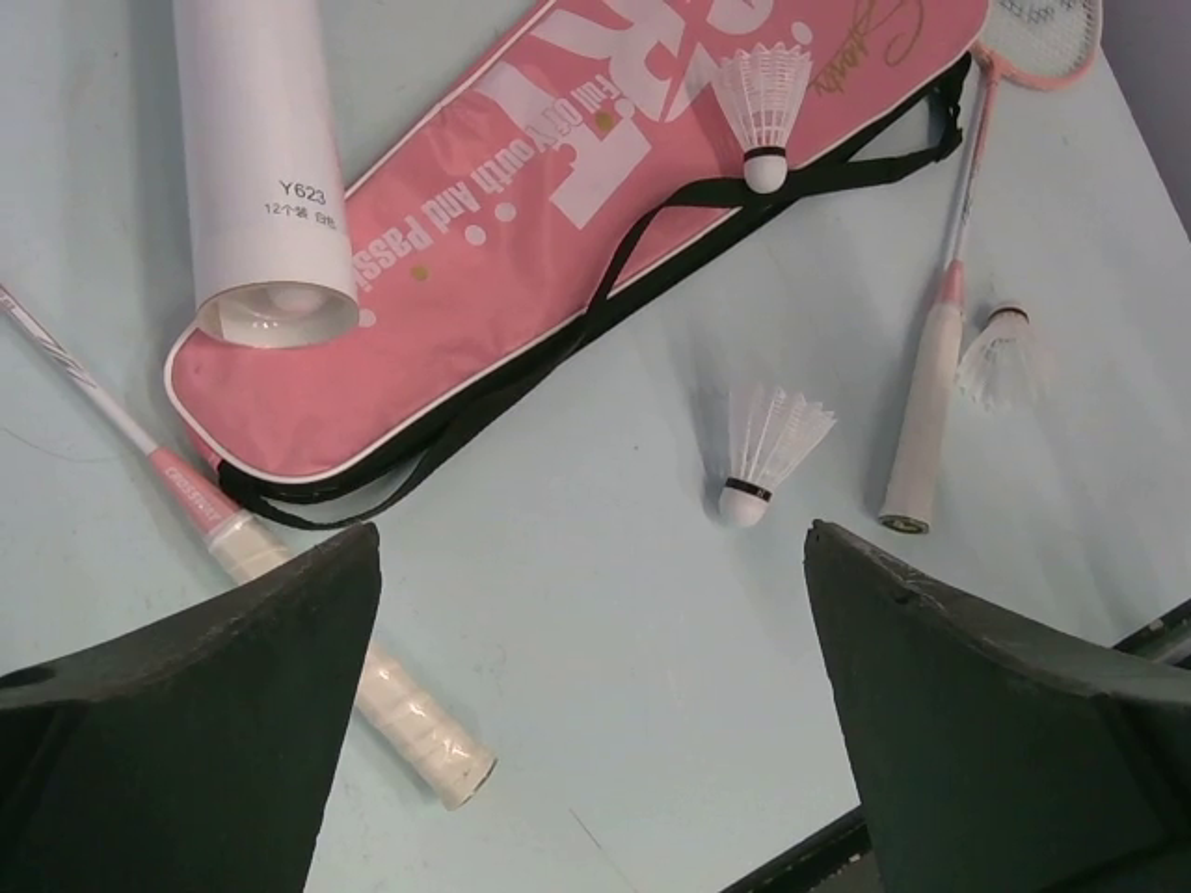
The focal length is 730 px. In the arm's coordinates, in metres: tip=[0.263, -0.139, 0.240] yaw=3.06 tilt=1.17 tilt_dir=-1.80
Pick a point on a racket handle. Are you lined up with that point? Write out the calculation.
Racket handle: at (453, 763)
Going straight down, the gripper lands at: (446, 603)
Offset right in the picture ≈ 0.003 m
Offset up in the picture ≈ -0.072 m
Picture right, in the arm's axes = (cos(yaw), sin(yaw)) = (cos(3.06), sin(3.06)) = (-0.997, 0.082)
Picture up, in the arm's axes = (-sin(yaw), cos(yaw)) = (-0.082, -0.997)
Move = offset right × picture right + offset up × picture up = 0.003 × (-0.997, 0.082) + (-0.072) × (-0.082, -0.997) = (0.003, 0.072) m
New position = tip + move = (0.263, -0.139) + (0.003, 0.072) = (0.266, -0.067) m
Distance to move = √(0.003² + 0.072²) = 0.072 m
Lined up (within 0.02 m)? 0.072 ≥ 0.02, so no
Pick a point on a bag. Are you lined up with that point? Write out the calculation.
Bag: at (577, 153)
Going straight down, the gripper lands at: (446, 603)
Offset right in the picture ≈ 0.060 m
Offset up in the picture ≈ 0.257 m
Picture right, in the arm's axes = (cos(yaw), sin(yaw)) = (cos(3.06), sin(3.06)) = (-0.997, 0.082)
Picture up, in the arm's axes = (-sin(yaw), cos(yaw)) = (-0.082, -0.997)
Move = offset right × picture right + offset up × picture up = 0.060 × (-0.997, 0.082) + 0.257 × (-0.082, -0.997) = (-0.081, -0.251) m
New position = tip + move = (0.263, -0.139) + (-0.081, -0.251) = (0.182, -0.390) m
Distance to move = √((-0.081)² + (-0.251)²) = 0.264 m
Lined up (within 0.02 m)? 0.264 ≥ 0.02, so no
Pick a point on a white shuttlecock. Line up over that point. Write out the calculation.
White shuttlecock: at (758, 84)
Going straight down, the gripper lands at: (446, 603)
Offset right in the picture ≈ 0.168 m
Offset up in the picture ≈ 0.312 m
Picture right, in the arm's axes = (cos(yaw), sin(yaw)) = (cos(3.06), sin(3.06)) = (-0.997, 0.082)
Picture up, in the arm's axes = (-sin(yaw), cos(yaw)) = (-0.082, -0.997)
Move = offset right × picture right + offset up × picture up = 0.168 × (-0.997, 0.082) + 0.312 × (-0.082, -0.997) = (-0.193, -0.297) m
New position = tip + move = (0.263, -0.139) + (-0.193, -0.297) = (0.070, -0.436) m
Distance to move = √((-0.193)² + (-0.297)²) = 0.354 m
Lined up before moving (within 0.02 m)? 0.354 ≥ 0.02, so no
